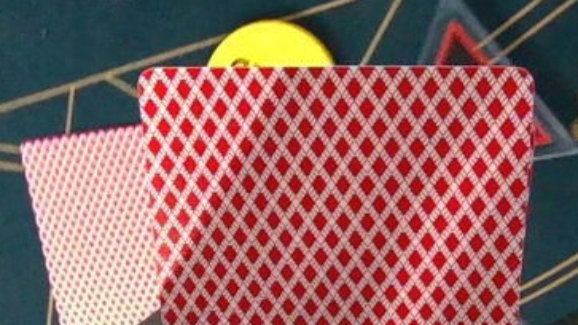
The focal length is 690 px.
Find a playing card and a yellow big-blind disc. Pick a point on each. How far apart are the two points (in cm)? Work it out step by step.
Playing card: pixel (339, 174), depth: about 11.4 cm
Yellow big-blind disc: pixel (269, 45), depth: about 24.8 cm
Difference across the image: about 6.4 cm
Depth difference = 24.8 - 11.4 = 13.4 cm
Total distance = sqrt(difference across the image^2 + depth difference^2) = sqrt(6.4^2 + 13.4^2) = 14.8 cm
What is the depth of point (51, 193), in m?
0.28
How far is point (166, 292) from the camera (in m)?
0.12
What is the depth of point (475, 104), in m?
0.11
